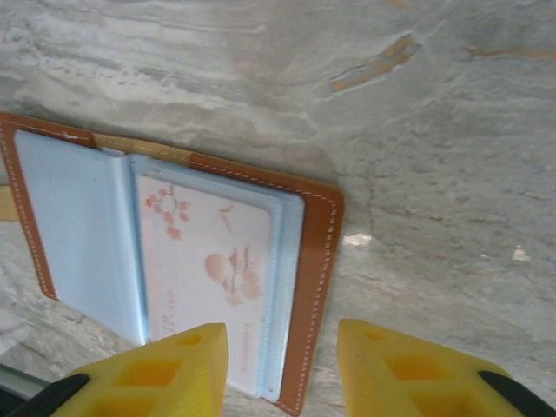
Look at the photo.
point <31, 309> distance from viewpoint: 225 mm
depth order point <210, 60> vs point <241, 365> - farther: point <241, 365>
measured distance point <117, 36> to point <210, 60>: 39 mm
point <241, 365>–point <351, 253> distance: 70 mm
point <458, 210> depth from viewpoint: 95 mm
